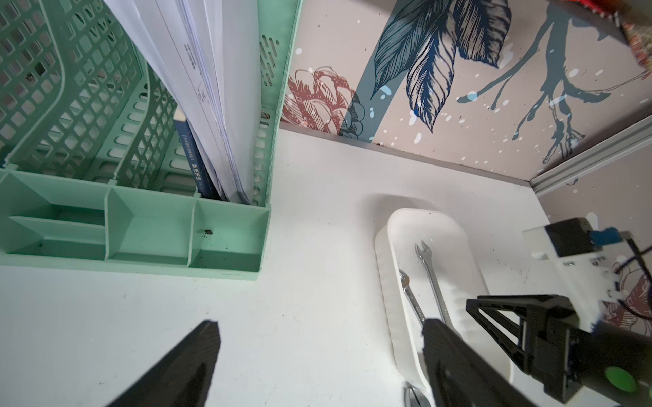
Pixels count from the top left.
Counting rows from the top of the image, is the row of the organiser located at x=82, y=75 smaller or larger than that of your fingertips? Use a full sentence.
The row number is smaller for the organiser located at x=82, y=75.

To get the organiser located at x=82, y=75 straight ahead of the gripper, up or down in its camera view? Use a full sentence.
It has to go up to point at the organiser.

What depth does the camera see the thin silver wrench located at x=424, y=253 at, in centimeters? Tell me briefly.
Close to 43.2 cm.

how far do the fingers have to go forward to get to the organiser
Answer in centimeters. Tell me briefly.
Something like 26.0 cm.

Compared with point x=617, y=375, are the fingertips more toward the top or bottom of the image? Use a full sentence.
The fingertips are closer to the top edge than point x=617, y=375.

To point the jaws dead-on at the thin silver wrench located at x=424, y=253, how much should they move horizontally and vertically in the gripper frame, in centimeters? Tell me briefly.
You'd move 19.4 cm right and 19.3 cm down.

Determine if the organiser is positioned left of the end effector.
Yes

